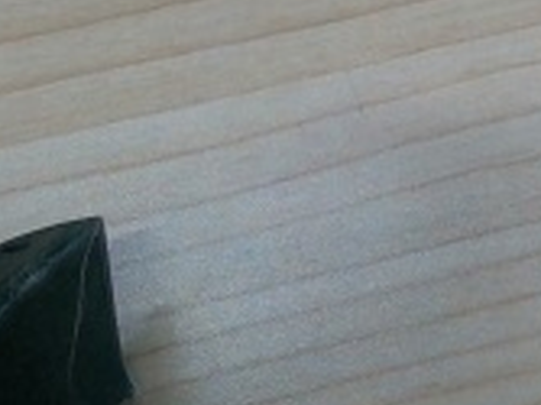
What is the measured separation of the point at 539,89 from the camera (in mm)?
111

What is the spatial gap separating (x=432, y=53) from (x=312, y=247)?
4.0 centimetres

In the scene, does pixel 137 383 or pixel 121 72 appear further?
pixel 121 72

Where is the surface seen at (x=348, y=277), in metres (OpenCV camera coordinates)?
(0.011, 0.011, 0.102)

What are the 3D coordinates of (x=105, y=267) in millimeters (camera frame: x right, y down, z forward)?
(-19, 8, 87)

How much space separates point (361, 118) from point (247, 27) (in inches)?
1.08

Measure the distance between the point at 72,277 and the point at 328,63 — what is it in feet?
0.20

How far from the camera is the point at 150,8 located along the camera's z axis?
0.13 m

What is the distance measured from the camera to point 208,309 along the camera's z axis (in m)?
0.10

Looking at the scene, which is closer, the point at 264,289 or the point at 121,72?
the point at 264,289

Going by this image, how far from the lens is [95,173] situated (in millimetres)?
117

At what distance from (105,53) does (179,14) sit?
0.047 feet

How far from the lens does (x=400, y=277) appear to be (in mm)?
101

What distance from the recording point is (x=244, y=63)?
12.2 cm

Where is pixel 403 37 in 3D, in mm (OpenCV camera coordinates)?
(23, -28, 120)

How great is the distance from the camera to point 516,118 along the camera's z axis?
10.9 cm

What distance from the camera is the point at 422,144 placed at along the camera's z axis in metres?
0.11

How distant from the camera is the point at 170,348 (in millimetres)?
102

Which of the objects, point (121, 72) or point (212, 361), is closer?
point (212, 361)

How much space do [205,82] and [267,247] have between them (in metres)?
0.03
